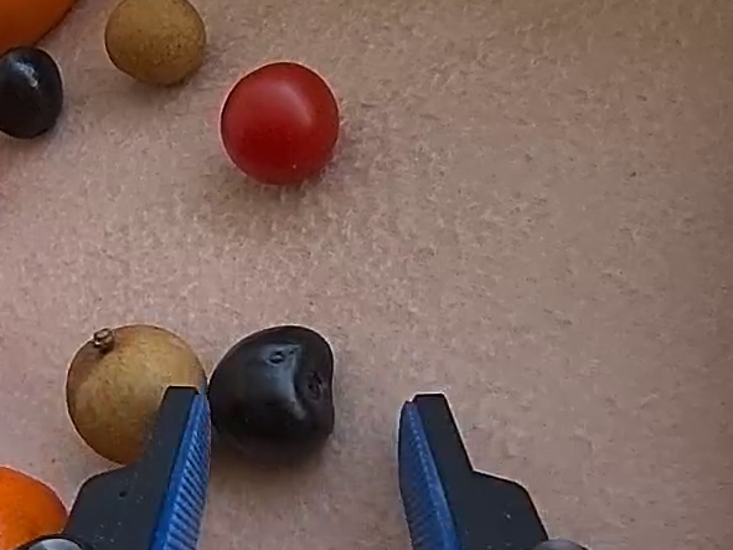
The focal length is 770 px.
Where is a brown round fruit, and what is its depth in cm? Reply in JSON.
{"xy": [120, 375], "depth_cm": 12.8}
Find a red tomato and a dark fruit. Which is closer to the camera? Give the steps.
Red tomato: at (279, 117), depth ≈ 15.4 cm
Dark fruit: at (273, 386), depth ≈ 12.8 cm
Comparison: 12.8 < 15.4
Answer: dark fruit
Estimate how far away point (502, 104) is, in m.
0.157
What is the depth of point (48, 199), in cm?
19.3
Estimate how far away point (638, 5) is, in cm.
15.6
